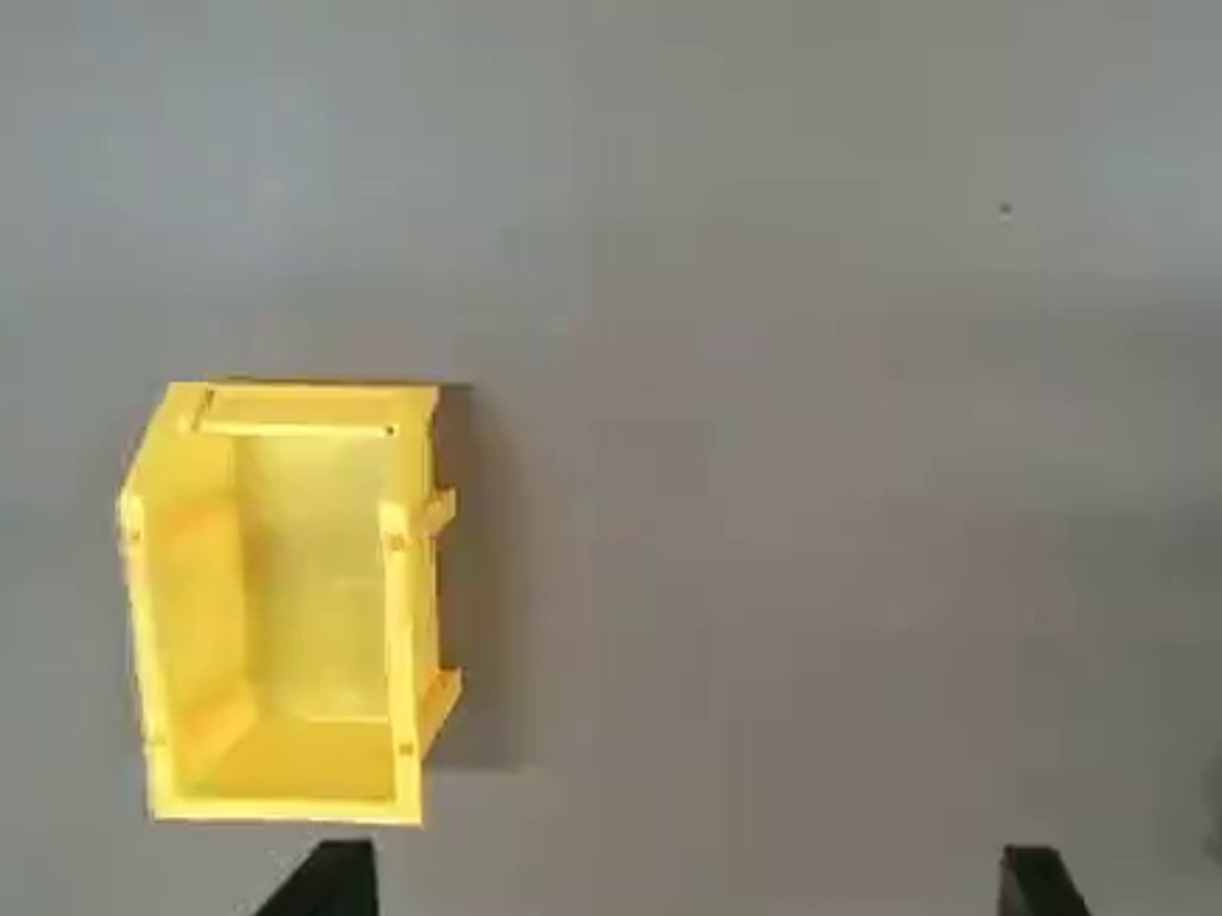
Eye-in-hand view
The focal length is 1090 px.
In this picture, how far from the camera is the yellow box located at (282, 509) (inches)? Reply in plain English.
From the lens, the yellow box located at (282, 509) is about 19.7 inches away.
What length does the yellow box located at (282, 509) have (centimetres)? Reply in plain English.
From one end to the other, the yellow box located at (282, 509) is roughly 18.5 centimetres.
